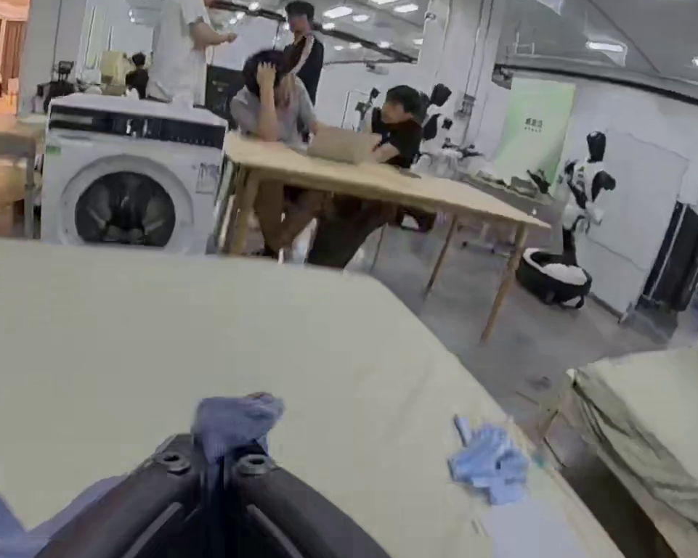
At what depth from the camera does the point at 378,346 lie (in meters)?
0.79

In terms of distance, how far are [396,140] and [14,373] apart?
2.21 m

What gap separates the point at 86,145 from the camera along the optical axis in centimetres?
102.7

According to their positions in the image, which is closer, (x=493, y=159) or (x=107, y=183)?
(x=107, y=183)

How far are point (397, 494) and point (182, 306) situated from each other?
468 millimetres

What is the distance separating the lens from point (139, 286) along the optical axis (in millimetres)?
687

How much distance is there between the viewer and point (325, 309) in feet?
2.81

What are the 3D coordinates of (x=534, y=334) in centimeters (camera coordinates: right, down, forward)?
(133.9, 38.6, 282.1)

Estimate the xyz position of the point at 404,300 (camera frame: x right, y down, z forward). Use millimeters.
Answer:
(357, 138, 2672)

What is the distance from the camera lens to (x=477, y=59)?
19.894 feet

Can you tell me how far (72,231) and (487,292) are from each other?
300.7cm

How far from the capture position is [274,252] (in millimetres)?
2162

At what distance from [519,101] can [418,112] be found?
11.111ft

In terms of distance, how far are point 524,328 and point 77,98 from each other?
9.736 ft

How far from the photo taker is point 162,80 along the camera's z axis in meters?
1.89

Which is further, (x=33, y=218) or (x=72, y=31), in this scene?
(x=72, y=31)

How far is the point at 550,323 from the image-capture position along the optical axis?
10.352ft

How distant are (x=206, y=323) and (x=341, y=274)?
470 mm

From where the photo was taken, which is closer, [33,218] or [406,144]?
[33,218]

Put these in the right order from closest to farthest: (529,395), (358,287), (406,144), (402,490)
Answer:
(402,490) < (358,287) < (529,395) < (406,144)

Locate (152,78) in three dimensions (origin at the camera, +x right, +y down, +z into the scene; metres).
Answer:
(-1.010, -1.117, 1.892)

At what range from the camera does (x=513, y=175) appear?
4740 mm

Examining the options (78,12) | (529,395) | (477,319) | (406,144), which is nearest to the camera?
(529,395)
